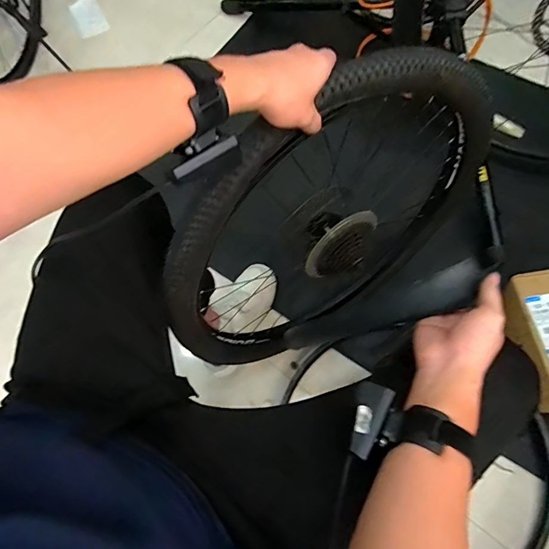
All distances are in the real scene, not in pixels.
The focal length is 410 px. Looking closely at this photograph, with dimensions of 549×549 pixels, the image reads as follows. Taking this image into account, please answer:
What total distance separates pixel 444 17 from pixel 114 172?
120.0 centimetres

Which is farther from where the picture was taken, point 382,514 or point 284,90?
point 284,90

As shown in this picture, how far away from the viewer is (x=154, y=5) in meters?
1.654

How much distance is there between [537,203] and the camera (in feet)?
3.172

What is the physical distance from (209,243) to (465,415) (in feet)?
1.089

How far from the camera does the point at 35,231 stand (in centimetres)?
48.8

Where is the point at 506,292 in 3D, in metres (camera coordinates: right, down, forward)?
(0.513, 0.040, 0.911)

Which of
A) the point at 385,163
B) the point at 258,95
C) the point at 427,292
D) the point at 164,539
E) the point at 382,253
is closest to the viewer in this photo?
the point at 164,539

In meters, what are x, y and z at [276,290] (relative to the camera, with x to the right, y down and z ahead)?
(0.005, 0.039, 1.009)

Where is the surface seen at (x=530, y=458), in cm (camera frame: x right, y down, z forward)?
(53.8, 38.7, 86.6)

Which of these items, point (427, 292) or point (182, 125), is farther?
point (427, 292)

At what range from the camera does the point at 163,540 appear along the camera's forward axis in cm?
30.8

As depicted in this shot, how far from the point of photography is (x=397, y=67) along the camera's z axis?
1.526 ft

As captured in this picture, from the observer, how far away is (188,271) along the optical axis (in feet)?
1.712

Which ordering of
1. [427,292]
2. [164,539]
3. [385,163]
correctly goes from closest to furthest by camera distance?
[164,539]
[427,292]
[385,163]

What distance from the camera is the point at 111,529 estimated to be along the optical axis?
0.275 meters

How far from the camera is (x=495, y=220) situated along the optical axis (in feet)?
3.391

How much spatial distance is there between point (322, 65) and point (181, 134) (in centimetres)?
17.3

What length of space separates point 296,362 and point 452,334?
60.3cm

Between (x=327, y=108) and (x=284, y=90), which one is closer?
(x=284, y=90)

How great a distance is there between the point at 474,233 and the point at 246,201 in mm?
543

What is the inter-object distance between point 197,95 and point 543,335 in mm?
835

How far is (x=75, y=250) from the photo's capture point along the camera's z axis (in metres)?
0.577
